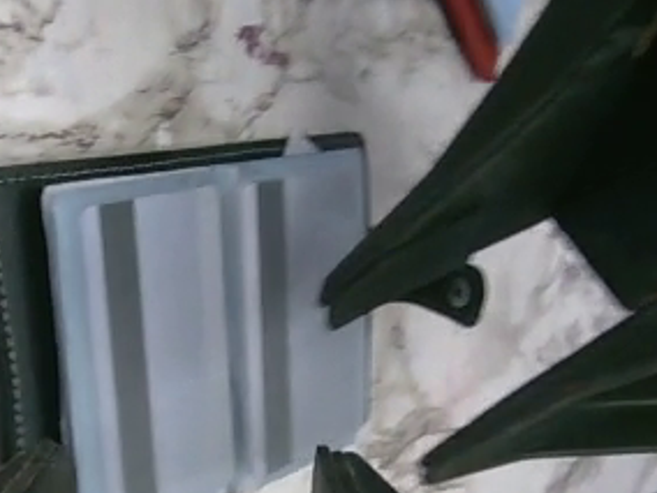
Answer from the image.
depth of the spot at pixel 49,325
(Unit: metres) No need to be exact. about 0.20 metres
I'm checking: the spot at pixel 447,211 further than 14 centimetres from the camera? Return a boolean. true
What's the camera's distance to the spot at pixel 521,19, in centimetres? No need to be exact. about 43 centimetres
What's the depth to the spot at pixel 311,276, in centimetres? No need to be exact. about 28 centimetres
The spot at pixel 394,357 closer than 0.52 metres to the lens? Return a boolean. true
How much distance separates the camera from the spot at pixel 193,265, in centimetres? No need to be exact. about 23 centimetres
